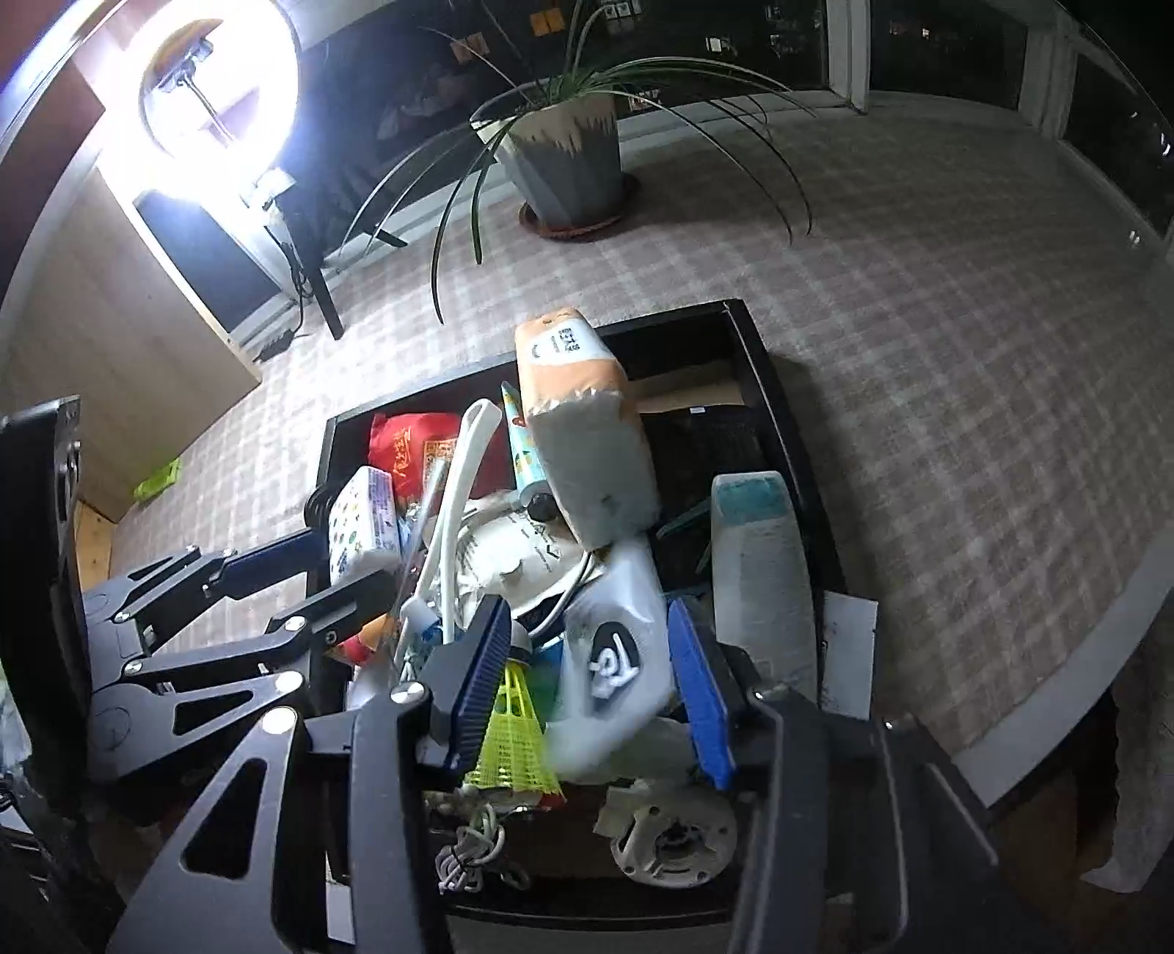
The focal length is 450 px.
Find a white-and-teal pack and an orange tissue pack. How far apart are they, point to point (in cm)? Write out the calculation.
White-and-teal pack: pixel (760, 573), depth ≈ 17.9 cm
Orange tissue pack: pixel (580, 441), depth ≈ 18.5 cm
Difference across the image ≈ 9.3 cm
Depth difference = 18.5 − 17.9 = 0.6 cm
Straight-line distance = √(difference across the image² + depth difference²) = √(9.3² + 0.6²) = 9.3 cm
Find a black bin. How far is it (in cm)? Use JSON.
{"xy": [789, 441], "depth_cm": 22.1}
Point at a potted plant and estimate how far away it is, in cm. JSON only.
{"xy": [569, 162], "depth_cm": 32.6}
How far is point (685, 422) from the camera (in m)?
0.268
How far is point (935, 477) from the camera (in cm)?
23.5
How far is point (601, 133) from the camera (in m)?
0.310
